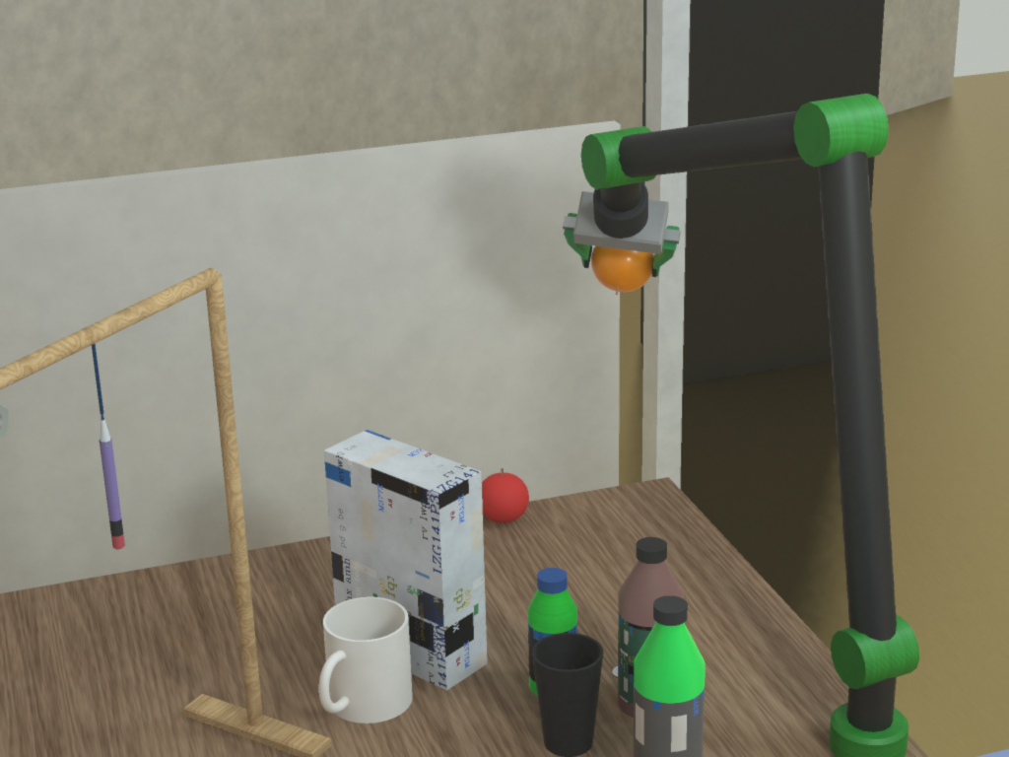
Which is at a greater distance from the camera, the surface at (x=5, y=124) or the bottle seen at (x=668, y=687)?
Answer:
the surface at (x=5, y=124)
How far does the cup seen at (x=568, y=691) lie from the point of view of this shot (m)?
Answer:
1.62 m
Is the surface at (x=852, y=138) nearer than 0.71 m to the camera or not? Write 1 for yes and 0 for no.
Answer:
0
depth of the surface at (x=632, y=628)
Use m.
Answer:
1.68 m
